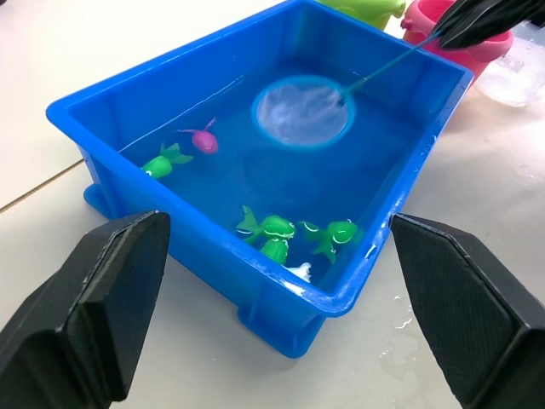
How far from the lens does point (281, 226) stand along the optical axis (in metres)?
0.217

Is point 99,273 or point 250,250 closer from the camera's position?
point 99,273

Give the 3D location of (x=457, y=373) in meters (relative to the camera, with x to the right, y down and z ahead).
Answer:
(0.039, 0.035, 0.068)

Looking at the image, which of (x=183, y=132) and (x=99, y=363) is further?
(x=183, y=132)

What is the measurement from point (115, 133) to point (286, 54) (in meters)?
0.201

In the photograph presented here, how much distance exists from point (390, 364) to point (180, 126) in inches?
8.70

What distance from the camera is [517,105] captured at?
43.2 cm

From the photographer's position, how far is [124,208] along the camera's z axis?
0.677 ft

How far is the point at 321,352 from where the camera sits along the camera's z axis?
0.199 m

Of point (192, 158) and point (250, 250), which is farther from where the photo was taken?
point (192, 158)

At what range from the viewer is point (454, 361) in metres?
0.069

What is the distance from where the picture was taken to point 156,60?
0.219 metres

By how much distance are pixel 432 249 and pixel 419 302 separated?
0.015m

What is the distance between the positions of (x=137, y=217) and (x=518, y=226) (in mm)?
347

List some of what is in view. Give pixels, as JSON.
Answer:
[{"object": "clear cup", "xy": [521, 76]}]

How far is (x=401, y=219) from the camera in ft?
0.318

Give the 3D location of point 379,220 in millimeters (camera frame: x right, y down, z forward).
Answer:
(56, 8, 170)

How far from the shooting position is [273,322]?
188mm
